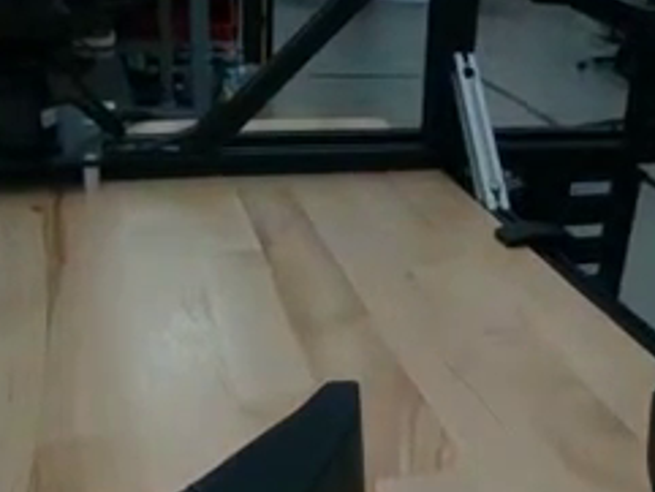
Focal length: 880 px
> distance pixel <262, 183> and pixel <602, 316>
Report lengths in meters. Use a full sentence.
The distance from pixel <262, 183> to pixel <602, 316> is 0.332 m.
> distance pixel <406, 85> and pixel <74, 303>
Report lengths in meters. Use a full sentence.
The distance from pixel <406, 85> to pixel <74, 303> is 3.983 m.
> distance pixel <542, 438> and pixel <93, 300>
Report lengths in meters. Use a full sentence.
The distance from pixel <542, 438> to pixel <93, 300> is 0.284 m.
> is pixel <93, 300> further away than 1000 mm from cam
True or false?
False
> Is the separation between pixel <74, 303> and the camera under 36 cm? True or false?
False
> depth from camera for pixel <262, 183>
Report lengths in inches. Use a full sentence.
The depth of pixel <262, 183> is 30.3 in.
